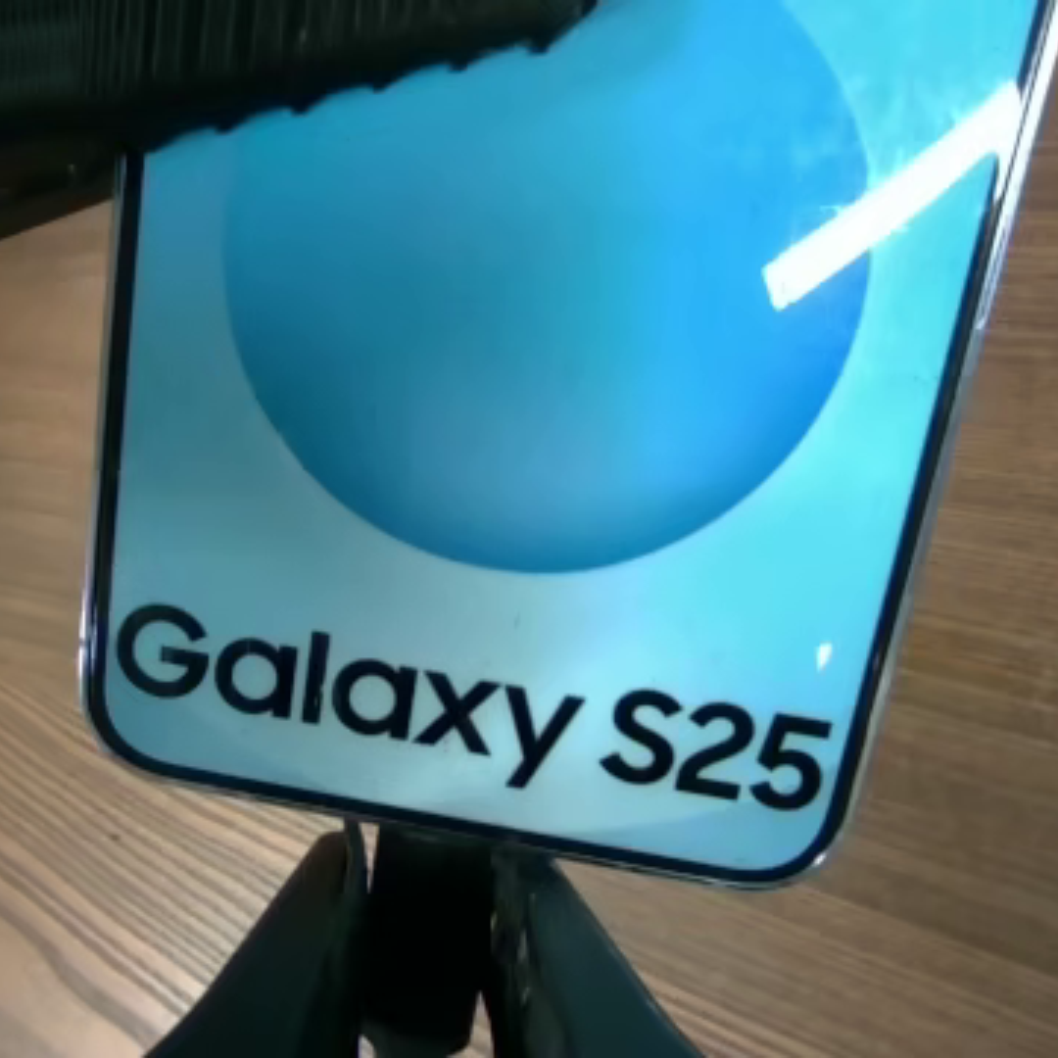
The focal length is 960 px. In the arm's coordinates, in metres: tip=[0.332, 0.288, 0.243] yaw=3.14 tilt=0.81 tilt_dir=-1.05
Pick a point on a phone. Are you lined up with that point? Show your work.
Phone: at (551, 304)
Where the gripper would land if lowered straight down: (432, 876)
Gap right in the picture ≈ 0.023 m
Gap up in the picture ≈ 0.047 m
Picture right, in the arm's axes = (cos(yaw), sin(yaw)) = (cos(3.14), sin(3.14)) = (-1.000, 0.002)
Picture up, in the arm's axes = (-sin(yaw), cos(yaw)) = (-0.002, -1.000)
Move = gap right × picture right + gap up × picture up = 0.023 × (-1.000, 0.002) + 0.047 × (-0.002, -1.000) = (-0.023, -0.047) m
Target = tip + move = (0.332, 0.288) + (-0.023, -0.047) = (0.309, 0.241) m
Distance to move = √((-0.023)² + (-0.047)²) = 0.052 m
Lined up (within 0.02 m)? 0.052 ≥ 0.02, so no
